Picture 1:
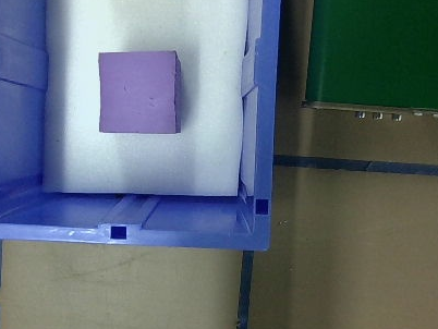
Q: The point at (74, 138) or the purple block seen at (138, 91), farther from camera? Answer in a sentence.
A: For the point at (74, 138) versus the purple block seen at (138, 91), the deeper object is the point at (74, 138).
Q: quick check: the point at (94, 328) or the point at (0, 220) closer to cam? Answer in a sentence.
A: The nearer to the camera, of the point at (94, 328) and the point at (0, 220), is the point at (0, 220).
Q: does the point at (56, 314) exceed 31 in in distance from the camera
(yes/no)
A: No
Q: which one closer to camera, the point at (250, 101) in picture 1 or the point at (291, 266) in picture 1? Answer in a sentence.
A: Depth-wise, of the point at (250, 101) in picture 1 and the point at (291, 266) in picture 1, the nearer is the point at (250, 101) in picture 1.
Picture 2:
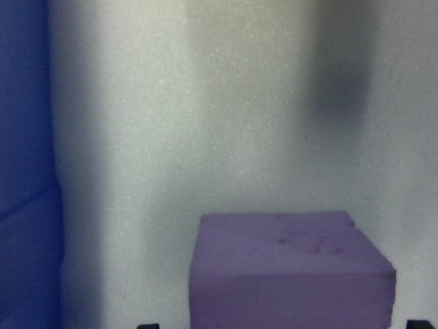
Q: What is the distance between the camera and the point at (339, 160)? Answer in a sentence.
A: The point at (339, 160) sits 6.6 in from the camera.
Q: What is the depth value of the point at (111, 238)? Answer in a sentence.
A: Seen from the camera, the point at (111, 238) lies at a depth of 6.9 in.
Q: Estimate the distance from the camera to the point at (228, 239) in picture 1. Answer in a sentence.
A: The point at (228, 239) in picture 1 has a depth from the camera of 13.1 in.
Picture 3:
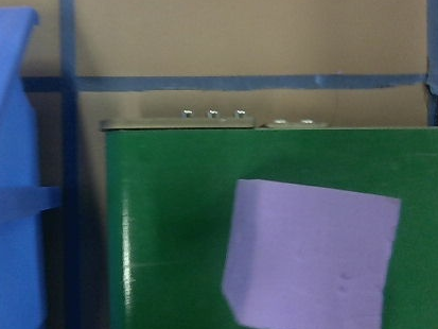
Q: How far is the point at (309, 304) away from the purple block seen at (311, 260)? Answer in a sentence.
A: The 3D distance between the point at (309, 304) and the purple block seen at (311, 260) comes to 0.9 in.
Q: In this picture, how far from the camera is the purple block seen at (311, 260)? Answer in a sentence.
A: In camera coordinates, the purple block seen at (311, 260) has a depth of 10.0 in.
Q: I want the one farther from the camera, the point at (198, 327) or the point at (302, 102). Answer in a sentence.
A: Seen from the camera, of the point at (198, 327) and the point at (302, 102) the further one is the point at (302, 102).
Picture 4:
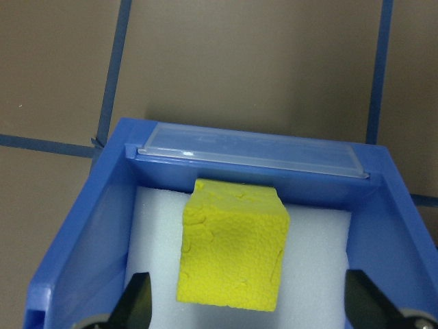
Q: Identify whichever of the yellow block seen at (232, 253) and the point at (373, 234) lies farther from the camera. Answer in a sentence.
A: Looking at the yellow block seen at (232, 253) and the point at (373, 234), the one further back is the point at (373, 234).
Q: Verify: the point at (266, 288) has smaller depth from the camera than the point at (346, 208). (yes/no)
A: Yes
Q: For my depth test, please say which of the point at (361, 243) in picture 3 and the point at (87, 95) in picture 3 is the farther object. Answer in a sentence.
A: Of the point at (361, 243) in picture 3 and the point at (87, 95) in picture 3, the one with the larger depth is the point at (87, 95) in picture 3.
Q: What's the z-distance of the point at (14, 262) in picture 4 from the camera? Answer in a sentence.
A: The z-distance from the camera to the point at (14, 262) in picture 4 is 10.9 in.
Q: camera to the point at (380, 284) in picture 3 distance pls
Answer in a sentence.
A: From where the picture was taken, the point at (380, 284) in picture 3 is about 10.1 in away.
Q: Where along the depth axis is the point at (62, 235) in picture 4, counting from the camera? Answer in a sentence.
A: The distance between the lens and the point at (62, 235) in picture 4 is 6.2 in.
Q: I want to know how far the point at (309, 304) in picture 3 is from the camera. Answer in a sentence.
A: The point at (309, 304) in picture 3 has a depth from the camera of 10.0 in.
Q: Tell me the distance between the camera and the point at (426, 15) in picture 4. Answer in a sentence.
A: The point at (426, 15) in picture 4 lies at roughly 11.4 in from the camera.
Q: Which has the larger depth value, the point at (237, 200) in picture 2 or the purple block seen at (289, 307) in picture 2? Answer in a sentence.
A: Ranking the point at (237, 200) in picture 2 and the purple block seen at (289, 307) in picture 2 by depth, the farther comes out as the point at (237, 200) in picture 2.
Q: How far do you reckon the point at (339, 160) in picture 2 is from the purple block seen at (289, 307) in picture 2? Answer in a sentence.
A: The distance from the point at (339, 160) in picture 2 to the purple block seen at (289, 307) in picture 2 is 2.7 in.
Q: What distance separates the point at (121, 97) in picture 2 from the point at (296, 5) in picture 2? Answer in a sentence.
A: A straight line from the point at (121, 97) in picture 2 to the point at (296, 5) in picture 2 would be 2.9 in long.
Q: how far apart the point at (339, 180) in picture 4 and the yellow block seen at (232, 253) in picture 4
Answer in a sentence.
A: The distance from the point at (339, 180) in picture 4 to the yellow block seen at (232, 253) in picture 4 is 3.6 in.
